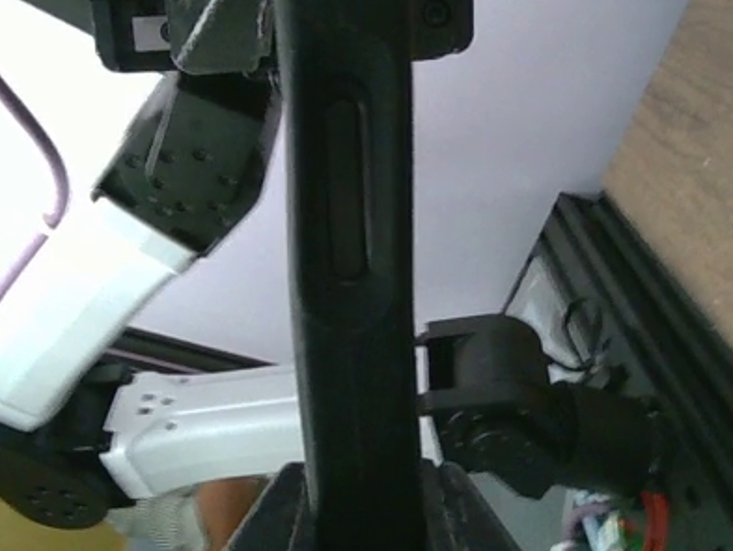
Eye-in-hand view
the spot at pixel (620, 189) depth from viewpoint ... 583 millimeters
sensor-to-spot at pixel (2, 324) distance ... 357 millimeters
the spot at pixel (536, 520) depth value ... 579 millimeters
depth of the spot at pixel (655, 90) ... 565 millimeters
